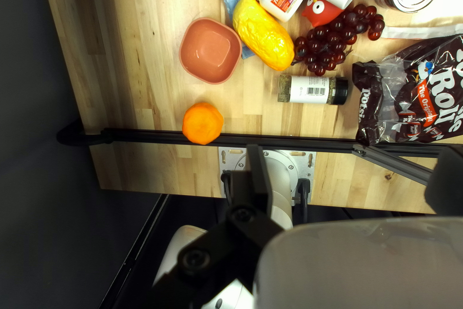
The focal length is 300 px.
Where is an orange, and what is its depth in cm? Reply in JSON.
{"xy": [202, 122], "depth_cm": 51.9}
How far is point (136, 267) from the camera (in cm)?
85.8
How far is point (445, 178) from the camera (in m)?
0.137
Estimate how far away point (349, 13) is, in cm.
41.5
